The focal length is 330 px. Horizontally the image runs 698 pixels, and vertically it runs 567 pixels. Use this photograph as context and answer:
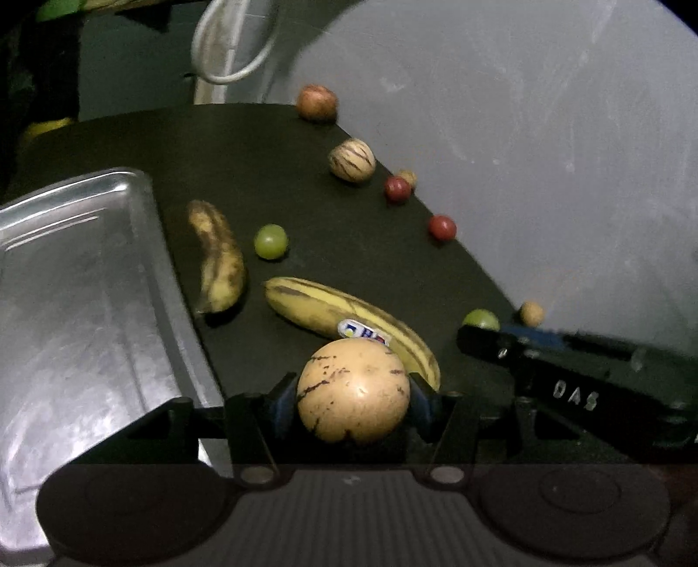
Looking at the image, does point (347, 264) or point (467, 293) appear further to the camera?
point (467, 293)

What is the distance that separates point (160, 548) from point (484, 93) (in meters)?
0.407

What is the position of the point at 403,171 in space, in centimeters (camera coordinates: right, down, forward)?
(6.5, -16.6, 38.5)

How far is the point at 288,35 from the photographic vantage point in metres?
0.500

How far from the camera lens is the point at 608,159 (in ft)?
0.675

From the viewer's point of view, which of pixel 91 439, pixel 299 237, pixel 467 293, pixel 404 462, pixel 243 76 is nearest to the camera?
pixel 91 439

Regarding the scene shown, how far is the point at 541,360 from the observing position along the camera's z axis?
116 millimetres

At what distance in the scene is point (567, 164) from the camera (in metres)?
0.242

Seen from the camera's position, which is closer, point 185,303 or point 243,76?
point 185,303

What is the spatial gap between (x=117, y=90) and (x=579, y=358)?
3.992ft

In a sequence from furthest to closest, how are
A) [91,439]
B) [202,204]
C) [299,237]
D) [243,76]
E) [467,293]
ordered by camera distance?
[243,76] > [467,293] > [299,237] > [202,204] > [91,439]

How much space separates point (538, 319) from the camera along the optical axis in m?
0.301

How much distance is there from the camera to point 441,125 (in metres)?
0.339

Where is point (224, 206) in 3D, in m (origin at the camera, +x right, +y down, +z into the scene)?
(-0.117, -0.087, 0.268)

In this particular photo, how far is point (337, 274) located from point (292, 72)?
53.4 centimetres

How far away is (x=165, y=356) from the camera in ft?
0.558

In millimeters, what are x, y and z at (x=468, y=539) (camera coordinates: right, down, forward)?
(18, 38, 39)

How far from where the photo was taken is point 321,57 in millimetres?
456

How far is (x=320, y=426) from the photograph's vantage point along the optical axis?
0.393 ft

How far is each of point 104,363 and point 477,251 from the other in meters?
0.374

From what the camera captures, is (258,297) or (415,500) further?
(258,297)

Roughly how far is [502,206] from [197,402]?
13.18 inches

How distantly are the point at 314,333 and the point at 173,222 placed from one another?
0.501 ft
